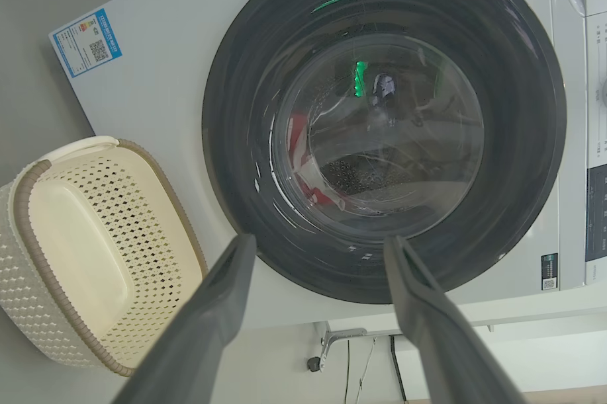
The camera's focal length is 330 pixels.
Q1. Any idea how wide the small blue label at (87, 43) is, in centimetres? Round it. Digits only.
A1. 7

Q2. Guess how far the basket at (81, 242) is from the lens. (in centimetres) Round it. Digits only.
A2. 51

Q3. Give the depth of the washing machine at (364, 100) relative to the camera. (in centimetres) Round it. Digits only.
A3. 50

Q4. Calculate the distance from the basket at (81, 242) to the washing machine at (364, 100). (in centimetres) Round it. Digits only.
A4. 50

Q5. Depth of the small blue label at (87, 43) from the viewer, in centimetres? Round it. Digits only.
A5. 45

